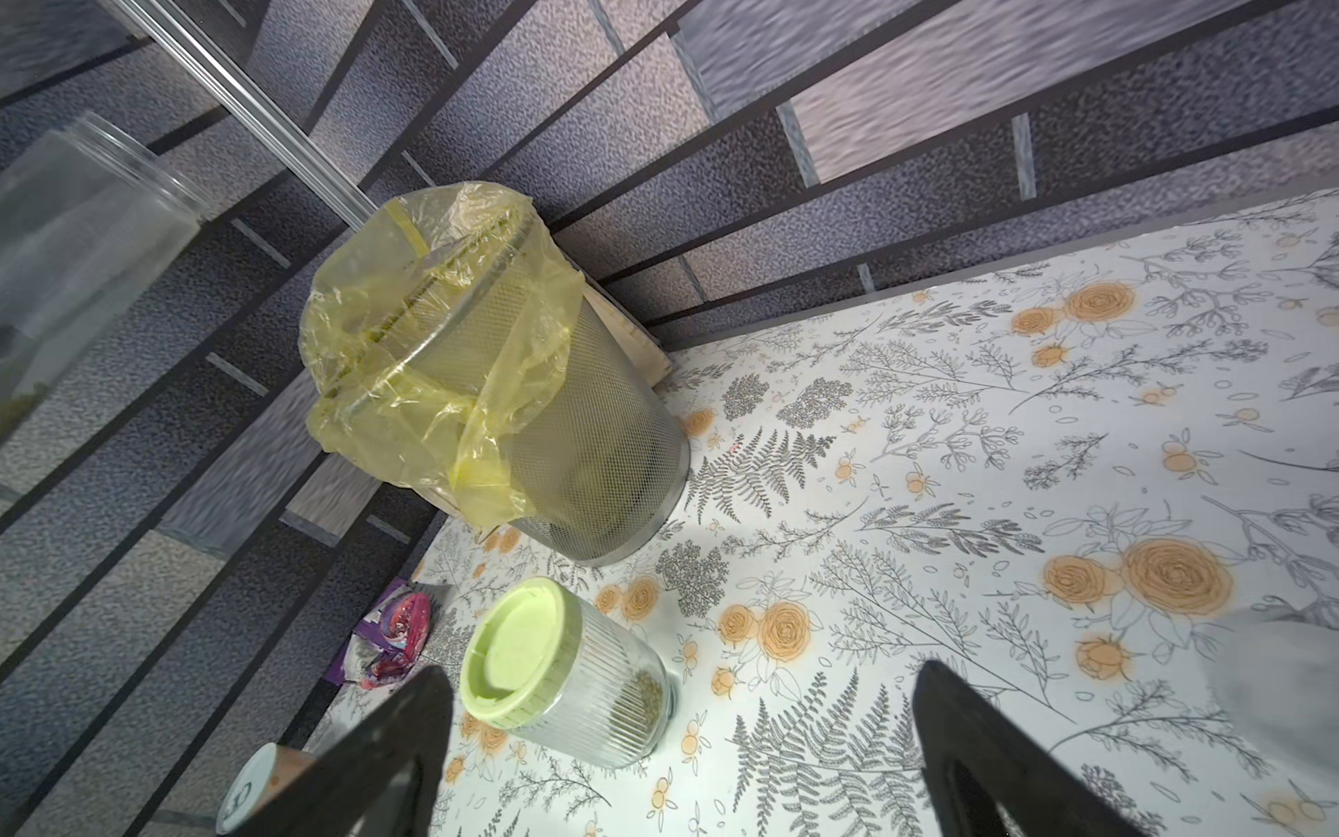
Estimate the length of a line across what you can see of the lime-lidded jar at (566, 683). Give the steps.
True size ~ 14.3 cm
Endpoints: (478, 625), (655, 743)
Apparent size = sqrt((655 - 478)**2 + (743 - 625)**2) = 213 px
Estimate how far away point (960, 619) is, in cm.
28.7
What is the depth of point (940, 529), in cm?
32.5
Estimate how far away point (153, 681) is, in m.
0.53
